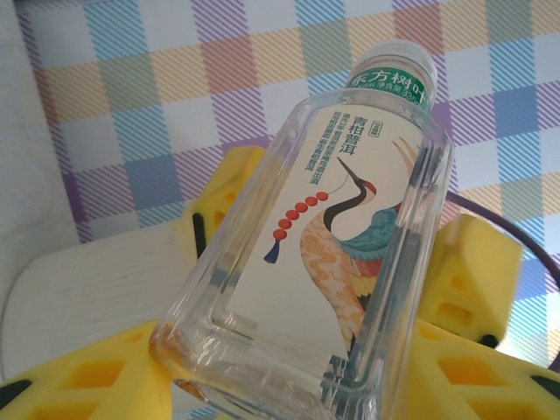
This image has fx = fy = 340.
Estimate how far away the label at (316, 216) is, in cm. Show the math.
True size ≈ 2.8 cm
Edges: (277, 199), (386, 247)
Apparent size = sqrt((386 - 277)^2 + (247 - 199)^2) = 119 px
Depth = focal length * true size / apparent size = 340 * 2.8 / 119 = 8.0 cm
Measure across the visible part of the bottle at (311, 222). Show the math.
True size ≈ 4.8 cm
Edges: (247, 183), (420, 289)
Apparent size = sqrt((420 - 247)^2 + (289 - 183)^2) = 203 px
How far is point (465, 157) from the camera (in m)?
0.673
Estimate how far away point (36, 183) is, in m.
0.460
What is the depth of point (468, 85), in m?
0.651
